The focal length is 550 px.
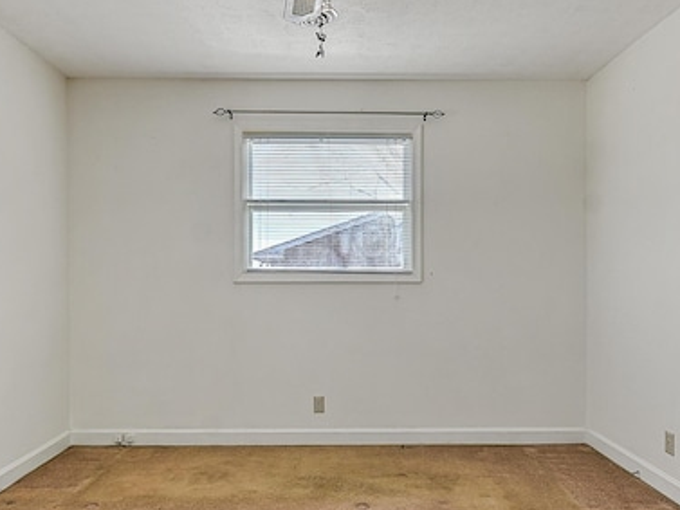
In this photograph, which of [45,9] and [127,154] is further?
[127,154]

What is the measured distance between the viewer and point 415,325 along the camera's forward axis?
3.89 m

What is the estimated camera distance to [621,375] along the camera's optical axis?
3411 mm

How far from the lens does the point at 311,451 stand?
3677mm

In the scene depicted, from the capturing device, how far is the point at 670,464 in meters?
2.85

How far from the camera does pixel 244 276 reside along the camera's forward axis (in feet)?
12.8

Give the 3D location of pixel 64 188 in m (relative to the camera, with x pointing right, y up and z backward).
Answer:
(-1.90, 0.45, -3.88)

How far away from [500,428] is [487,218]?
4.88 ft

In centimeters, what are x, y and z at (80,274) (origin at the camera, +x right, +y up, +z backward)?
(-182, -15, -391)

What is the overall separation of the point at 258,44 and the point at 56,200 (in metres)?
1.72

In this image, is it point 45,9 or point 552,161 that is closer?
point 45,9

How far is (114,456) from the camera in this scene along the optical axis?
3584mm

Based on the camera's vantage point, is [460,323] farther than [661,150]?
Yes

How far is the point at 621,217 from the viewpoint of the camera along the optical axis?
3472mm

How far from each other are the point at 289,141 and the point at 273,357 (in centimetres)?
154

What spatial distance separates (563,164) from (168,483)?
3.33 metres

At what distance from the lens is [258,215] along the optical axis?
396 cm

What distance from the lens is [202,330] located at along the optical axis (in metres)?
3.89

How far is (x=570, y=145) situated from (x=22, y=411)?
398 cm

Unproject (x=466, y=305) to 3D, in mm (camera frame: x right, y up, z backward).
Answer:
(899, -366, -3897)

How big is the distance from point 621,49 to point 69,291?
155 inches
